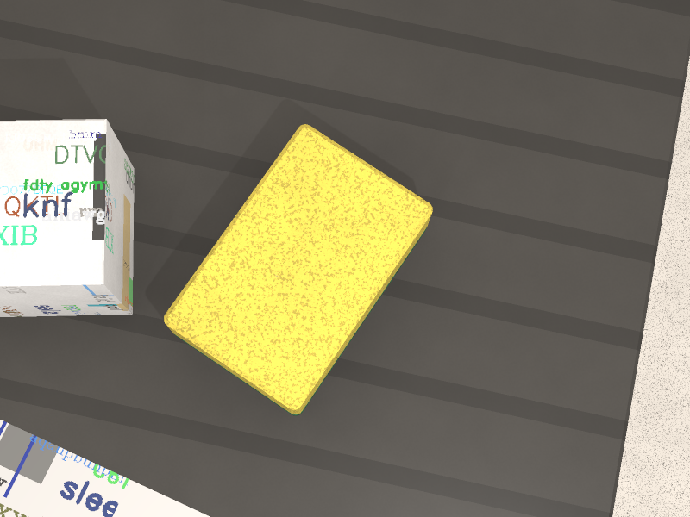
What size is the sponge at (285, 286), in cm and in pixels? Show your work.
True span ≈ 10.6 cm
Opposite edges: (228, 370), (368, 165)
Apparent span = √((368 - 228)² + (370 - 165)²) = 248 px
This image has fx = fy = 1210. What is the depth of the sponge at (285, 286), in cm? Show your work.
Distance = focal length · true span / apparent span = 1210 · 10.6 / 248 = 51.7 cm
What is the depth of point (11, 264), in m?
0.47
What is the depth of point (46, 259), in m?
0.47
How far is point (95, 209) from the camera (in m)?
0.47
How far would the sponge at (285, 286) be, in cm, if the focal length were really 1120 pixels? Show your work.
Distance = focal length · true span / apparent span = 1120 · 10.6 / 248 = 47.9 cm
